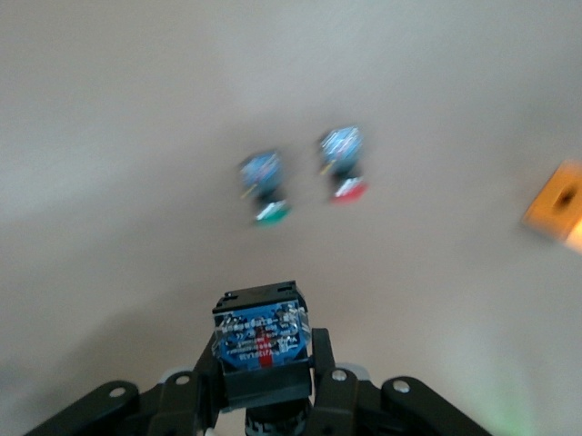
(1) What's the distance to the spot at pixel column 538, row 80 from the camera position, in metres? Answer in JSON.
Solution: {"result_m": 0.388}
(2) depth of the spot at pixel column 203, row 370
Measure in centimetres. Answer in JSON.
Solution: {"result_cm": 12.4}
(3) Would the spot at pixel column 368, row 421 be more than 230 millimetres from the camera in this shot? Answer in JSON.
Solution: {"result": false}
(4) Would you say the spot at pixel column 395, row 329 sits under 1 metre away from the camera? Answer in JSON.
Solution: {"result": true}
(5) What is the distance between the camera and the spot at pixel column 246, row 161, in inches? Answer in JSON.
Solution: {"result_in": 16.1}
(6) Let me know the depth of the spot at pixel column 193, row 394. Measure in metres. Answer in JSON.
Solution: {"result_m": 0.108}
